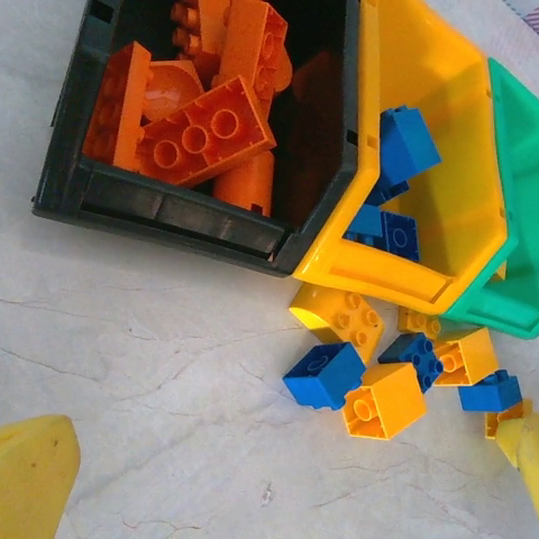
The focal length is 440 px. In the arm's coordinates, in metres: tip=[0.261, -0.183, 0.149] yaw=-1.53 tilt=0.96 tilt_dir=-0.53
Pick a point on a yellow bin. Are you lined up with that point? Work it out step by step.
Yellow bin: at (423, 66)
Where the gripper would land if it went straight down: (114, 424)
Offset right in the picture ≈ 0.162 m
Offset up in the picture ≈ 0.231 m
Picture right, in the arm's axes = (cos(yaw), sin(yaw)) = (cos(-1.53), sin(-1.53)) = (0.041, -0.999)
Picture up, in the arm's axes = (-sin(yaw), cos(yaw)) = (0.999, 0.041)
Move = offset right · picture right + offset up · picture up = 0.162 · (0.041, -0.999) + 0.231 · (0.999, 0.041) = (0.237, -0.152) m
New position = tip + move = (0.261, -0.183) + (0.237, -0.152) = (0.498, -0.335) m
Distance to move = √(0.237² + (-0.152)²) = 0.282 m
Lined up (within 0.02 m)? 0.282 ≥ 0.02, so no
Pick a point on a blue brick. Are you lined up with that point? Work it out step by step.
Blue brick: at (328, 373)
Where the gripper would land if it went straight down: (114, 424)
Offset right in the picture ≈ 0.095 m
Offset up in the picture ≈ 0.023 m
Picture right, in the arm's axes = (cos(yaw), sin(yaw)) = (cos(-1.53), sin(-1.53)) = (0.041, -0.999)
Picture up, in the arm's axes = (-sin(yaw), cos(yaw)) = (0.999, 0.041)
Move = offset right · picture right + offset up · picture up = 0.095 · (0.041, -0.999) + 0.023 · (0.999, 0.041) = (0.027, -0.094) m
New position = tip + move = (0.261, -0.183) + (0.027, -0.094) = (0.288, -0.277) m
Distance to move = √(0.027² + (-0.094)²) = 0.098 m
Lined up (within 0.02 m)? 0.098 ≥ 0.02, so no
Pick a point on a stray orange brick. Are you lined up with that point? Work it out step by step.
Stray orange brick: at (218, 129)
Where the gripper would land if it went straight down: (114, 424)
Offset right in the picture ≈ 0.017 m
Offset up in the picture ≈ 0.127 m
Picture right, in the arm's axes = (cos(yaw), sin(yaw)) = (cos(-1.53), sin(-1.53)) = (0.041, -0.999)
Picture up, in the arm's axes = (-sin(yaw), cos(yaw)) = (0.999, 0.041)
Move = offset right · picture right + offset up · picture up = 0.017 · (0.041, -0.999) + 0.127 · (0.999, 0.041) = (0.128, -0.012) m
New position = tip + move = (0.261, -0.183) + (0.128, -0.012) = (0.389, -0.195) m
Distance to move = √(0.128² + (-0.012)²) = 0.129 m
Lined up (within 0.02 m)? 0.129 ≥ 0.02, so no
